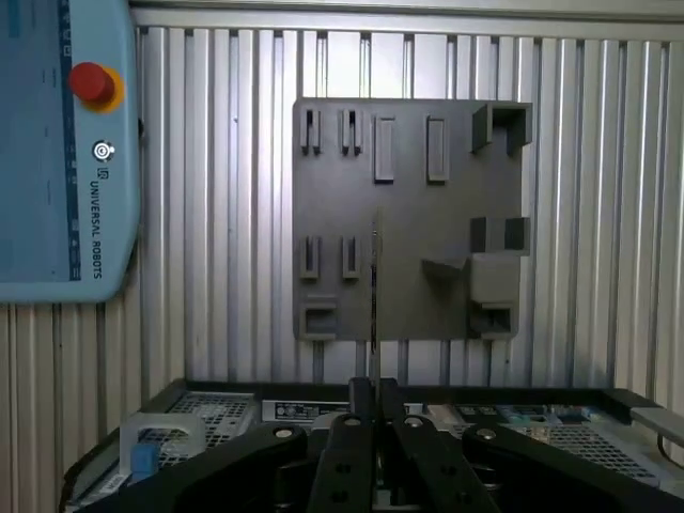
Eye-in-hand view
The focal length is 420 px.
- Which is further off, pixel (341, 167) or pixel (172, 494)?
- pixel (341, 167)
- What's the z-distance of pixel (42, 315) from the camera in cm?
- approx. 38.1 centimeters
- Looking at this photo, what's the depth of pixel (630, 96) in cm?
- approx. 39.0 centimeters
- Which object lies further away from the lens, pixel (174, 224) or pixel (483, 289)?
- pixel (174, 224)
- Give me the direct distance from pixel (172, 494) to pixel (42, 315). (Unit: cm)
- approx. 39.0 centimeters
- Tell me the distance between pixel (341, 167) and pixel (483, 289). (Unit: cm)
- approx. 18.4 centimeters
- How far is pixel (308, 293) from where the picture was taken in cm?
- approx. 37.7 centimeters
